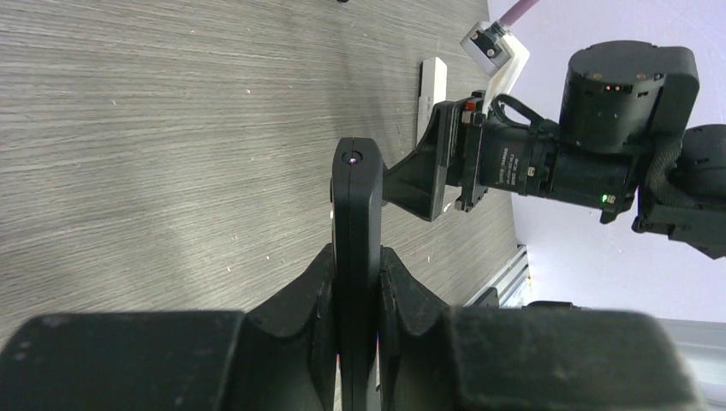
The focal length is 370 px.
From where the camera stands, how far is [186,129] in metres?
0.25

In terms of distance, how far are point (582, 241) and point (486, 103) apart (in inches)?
21.68

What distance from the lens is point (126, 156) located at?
22.0cm

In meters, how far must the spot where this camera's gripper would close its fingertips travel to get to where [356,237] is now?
0.06

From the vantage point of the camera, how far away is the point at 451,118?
0.28 meters

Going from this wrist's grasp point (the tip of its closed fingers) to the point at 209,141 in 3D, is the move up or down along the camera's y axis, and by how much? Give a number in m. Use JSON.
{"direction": "up", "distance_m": 0.064}

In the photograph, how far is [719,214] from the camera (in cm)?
22.8

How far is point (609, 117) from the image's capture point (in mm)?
231

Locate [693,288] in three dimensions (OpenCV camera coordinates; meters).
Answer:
(0.568, 0.142, 0.629)

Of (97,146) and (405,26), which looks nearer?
(97,146)

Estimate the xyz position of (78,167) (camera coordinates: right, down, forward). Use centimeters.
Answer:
(-15.7, -2.1, 20.1)

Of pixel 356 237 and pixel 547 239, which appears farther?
pixel 547 239

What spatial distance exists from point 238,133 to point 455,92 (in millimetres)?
397

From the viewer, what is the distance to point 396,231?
43.1 cm

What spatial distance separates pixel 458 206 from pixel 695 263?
568 millimetres

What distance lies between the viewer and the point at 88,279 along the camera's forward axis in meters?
0.20

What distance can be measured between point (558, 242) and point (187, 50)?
2.423 ft

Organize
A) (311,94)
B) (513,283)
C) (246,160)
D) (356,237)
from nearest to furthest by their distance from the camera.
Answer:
(356,237), (246,160), (311,94), (513,283)

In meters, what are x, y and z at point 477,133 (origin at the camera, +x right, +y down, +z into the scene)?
(0.090, -0.057, 0.289)

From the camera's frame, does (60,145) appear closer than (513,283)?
Yes

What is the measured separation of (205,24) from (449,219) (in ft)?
1.29

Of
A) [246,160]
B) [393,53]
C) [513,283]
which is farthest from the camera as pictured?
[513,283]

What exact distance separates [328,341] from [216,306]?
0.20 m

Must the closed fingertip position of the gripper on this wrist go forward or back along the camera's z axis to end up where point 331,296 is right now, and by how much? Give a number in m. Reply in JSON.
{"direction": "back", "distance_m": 0.052}

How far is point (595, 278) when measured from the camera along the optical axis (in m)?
0.72

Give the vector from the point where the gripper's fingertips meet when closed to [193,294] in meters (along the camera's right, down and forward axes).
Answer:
(-0.110, 0.041, 0.097)

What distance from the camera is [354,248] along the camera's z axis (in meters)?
0.09
